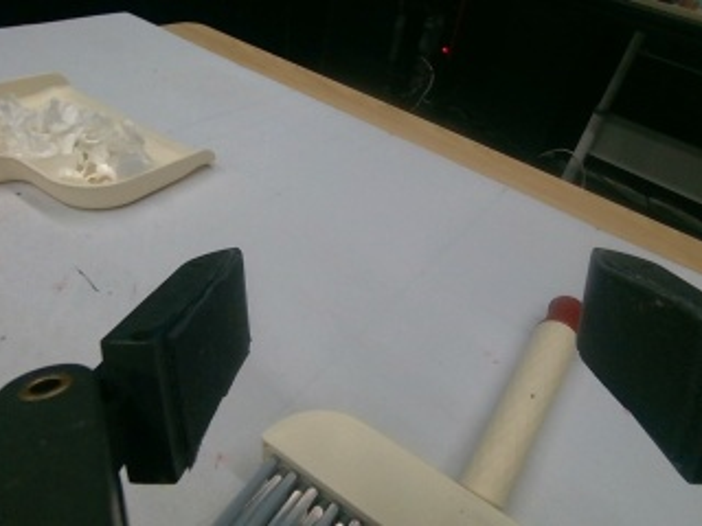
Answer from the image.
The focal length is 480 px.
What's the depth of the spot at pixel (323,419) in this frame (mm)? 190
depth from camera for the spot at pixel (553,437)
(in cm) 22.2
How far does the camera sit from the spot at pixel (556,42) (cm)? 151.5
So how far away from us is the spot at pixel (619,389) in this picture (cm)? 8.5
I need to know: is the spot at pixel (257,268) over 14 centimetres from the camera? Yes
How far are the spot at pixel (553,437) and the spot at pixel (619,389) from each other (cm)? 15.6
